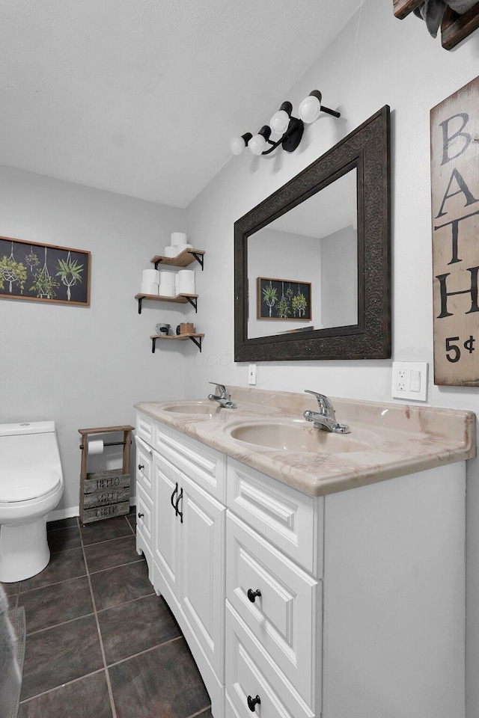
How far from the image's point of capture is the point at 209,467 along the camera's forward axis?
1.13 meters

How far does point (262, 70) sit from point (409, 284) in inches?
48.7

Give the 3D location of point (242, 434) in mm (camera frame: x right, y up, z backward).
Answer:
(10, -276, -1277)

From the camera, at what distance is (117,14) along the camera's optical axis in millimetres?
1341

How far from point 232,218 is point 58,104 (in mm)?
1053

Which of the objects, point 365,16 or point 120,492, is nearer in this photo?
point 365,16

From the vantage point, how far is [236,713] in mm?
949

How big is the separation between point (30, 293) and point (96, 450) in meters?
1.16

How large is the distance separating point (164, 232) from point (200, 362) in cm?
113

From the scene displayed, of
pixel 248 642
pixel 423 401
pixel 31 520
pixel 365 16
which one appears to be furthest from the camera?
pixel 31 520

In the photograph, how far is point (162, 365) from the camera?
2.85 metres

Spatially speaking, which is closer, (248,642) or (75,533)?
(248,642)

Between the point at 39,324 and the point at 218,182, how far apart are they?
5.15 ft

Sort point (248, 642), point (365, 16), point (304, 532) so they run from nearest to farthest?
point (304, 532) → point (248, 642) → point (365, 16)

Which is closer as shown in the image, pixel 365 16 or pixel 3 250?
pixel 365 16

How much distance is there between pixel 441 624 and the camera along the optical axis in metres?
0.88

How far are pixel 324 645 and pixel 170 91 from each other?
2171 millimetres

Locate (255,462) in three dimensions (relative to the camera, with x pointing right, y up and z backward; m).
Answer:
(0.04, -0.24, -0.83)

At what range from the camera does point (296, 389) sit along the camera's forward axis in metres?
1.63

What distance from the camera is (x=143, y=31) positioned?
141cm

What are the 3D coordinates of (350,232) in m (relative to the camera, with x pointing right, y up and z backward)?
(0.42, 0.48, -1.32)

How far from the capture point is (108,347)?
104 inches

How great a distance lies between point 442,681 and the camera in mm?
885
